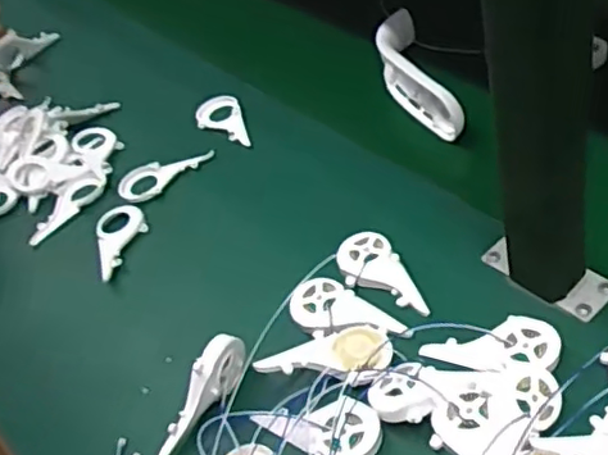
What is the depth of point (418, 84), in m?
0.723
